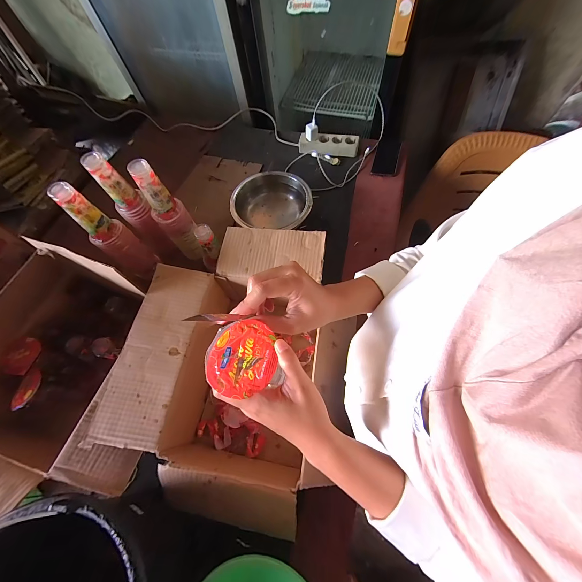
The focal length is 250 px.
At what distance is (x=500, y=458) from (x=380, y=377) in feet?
0.430

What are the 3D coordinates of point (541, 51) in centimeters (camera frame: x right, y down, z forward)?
(107.3, -103.0, 108.1)

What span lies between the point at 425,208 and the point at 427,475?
104.2cm

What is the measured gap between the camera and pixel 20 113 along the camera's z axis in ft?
2.719

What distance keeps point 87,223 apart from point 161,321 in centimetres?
25.2

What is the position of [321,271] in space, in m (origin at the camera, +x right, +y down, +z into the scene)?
(0.062, -0.040, 0.516)

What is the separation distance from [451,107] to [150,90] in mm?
1349

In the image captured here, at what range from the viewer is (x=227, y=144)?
2.979 ft

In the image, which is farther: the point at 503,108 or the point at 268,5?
the point at 503,108

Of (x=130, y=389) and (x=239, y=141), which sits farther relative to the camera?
(x=239, y=141)

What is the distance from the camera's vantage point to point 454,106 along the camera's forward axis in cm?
118.9

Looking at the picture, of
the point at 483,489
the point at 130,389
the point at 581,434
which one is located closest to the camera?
the point at 581,434

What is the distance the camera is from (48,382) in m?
0.509

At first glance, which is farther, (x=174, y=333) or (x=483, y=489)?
(x=174, y=333)

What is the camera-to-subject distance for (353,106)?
1.042 metres

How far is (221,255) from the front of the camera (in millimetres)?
560

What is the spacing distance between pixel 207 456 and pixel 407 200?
107.5 centimetres

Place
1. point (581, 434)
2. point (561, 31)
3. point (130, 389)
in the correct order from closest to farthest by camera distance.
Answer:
point (581, 434) → point (130, 389) → point (561, 31)

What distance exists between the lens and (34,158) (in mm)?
826

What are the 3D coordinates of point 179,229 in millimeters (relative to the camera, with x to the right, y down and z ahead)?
(-269, -147, 607)

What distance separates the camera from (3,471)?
0.407 m

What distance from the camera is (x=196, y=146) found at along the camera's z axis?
937mm

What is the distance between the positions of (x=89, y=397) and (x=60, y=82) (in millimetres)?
2054
